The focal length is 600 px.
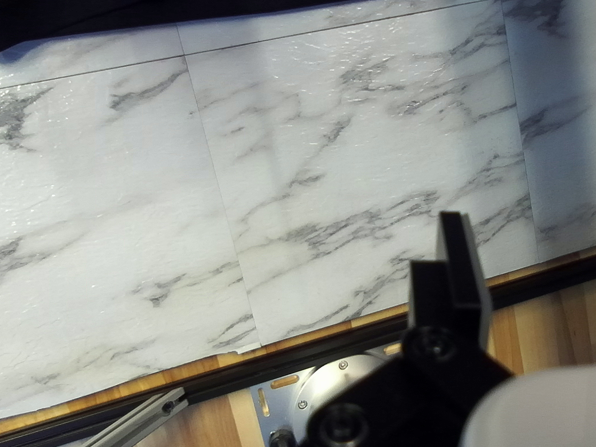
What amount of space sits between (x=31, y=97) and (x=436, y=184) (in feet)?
1.197

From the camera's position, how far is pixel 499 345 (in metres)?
0.639

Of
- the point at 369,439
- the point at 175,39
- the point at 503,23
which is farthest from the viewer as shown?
the point at 503,23

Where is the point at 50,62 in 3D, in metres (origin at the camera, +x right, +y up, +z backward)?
(-0.199, 0.131, -0.525)

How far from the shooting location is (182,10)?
52.6cm

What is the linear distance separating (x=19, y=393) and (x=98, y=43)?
1.018ft

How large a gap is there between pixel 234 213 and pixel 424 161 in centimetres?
19.0

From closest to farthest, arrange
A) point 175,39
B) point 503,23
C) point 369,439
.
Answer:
point 369,439 < point 175,39 < point 503,23

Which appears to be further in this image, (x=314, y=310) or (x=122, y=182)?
(x=314, y=310)

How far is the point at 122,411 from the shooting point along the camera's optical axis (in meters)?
0.573

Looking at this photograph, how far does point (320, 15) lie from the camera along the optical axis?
1.798ft

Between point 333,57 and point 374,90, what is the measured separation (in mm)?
49

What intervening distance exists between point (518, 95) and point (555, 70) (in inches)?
1.92

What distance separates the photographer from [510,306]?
629mm

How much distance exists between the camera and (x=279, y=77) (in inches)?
21.75

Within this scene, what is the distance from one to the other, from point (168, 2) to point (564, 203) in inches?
17.07

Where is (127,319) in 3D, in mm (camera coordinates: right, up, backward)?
(-151, -87, -570)

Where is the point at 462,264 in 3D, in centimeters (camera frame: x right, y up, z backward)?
(3.3, -0.8, -11.9)

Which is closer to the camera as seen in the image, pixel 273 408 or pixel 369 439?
pixel 369 439

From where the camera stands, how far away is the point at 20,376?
1.851 ft

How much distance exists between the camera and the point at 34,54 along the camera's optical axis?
52.1 cm

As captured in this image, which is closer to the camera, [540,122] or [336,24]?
[336,24]

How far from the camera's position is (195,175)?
55.7 cm
